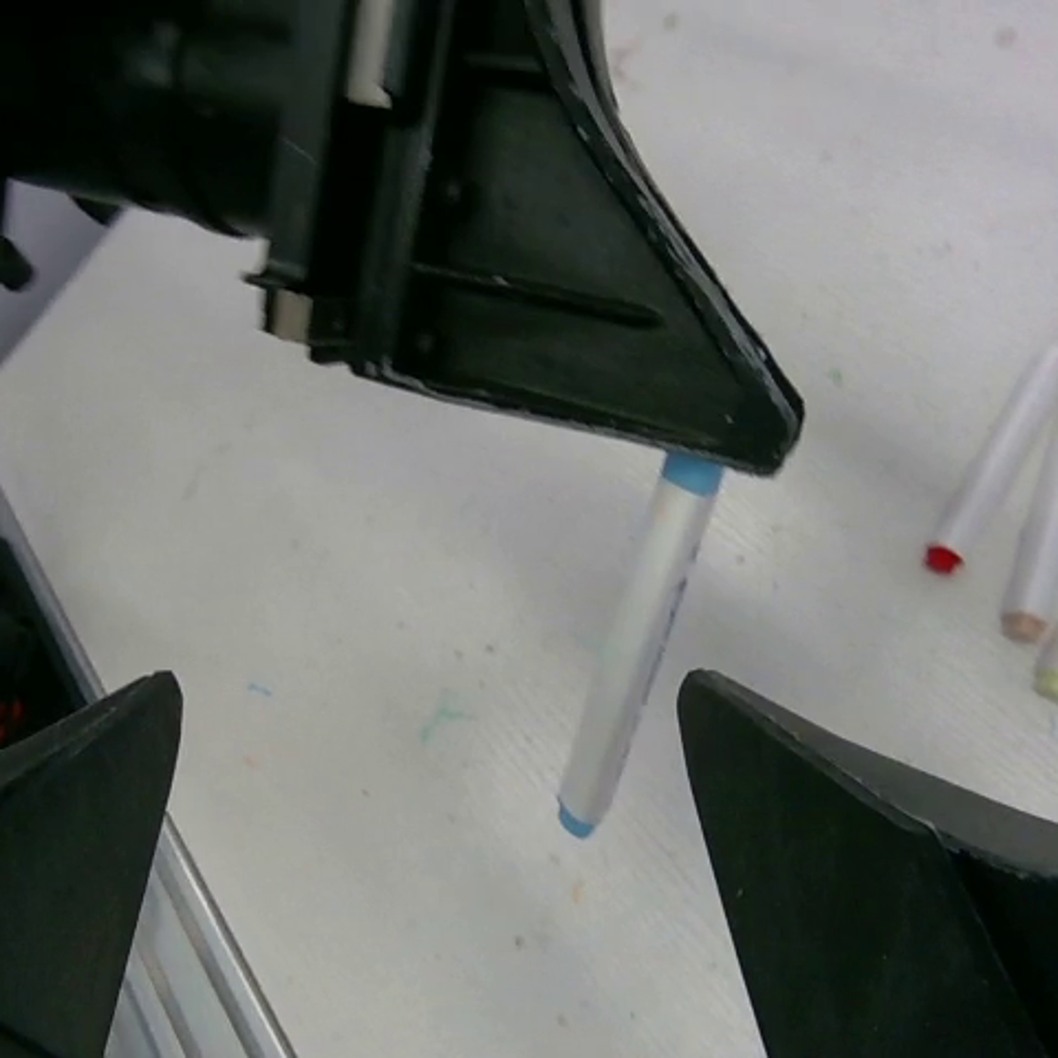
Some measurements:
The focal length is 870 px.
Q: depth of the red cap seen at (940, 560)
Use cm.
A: It's about 31.3 cm away.
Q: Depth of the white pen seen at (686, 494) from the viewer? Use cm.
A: That's 17.3 cm.
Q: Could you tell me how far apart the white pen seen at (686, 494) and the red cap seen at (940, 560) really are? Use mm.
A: Around 194 mm.
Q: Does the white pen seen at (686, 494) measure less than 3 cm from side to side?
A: yes
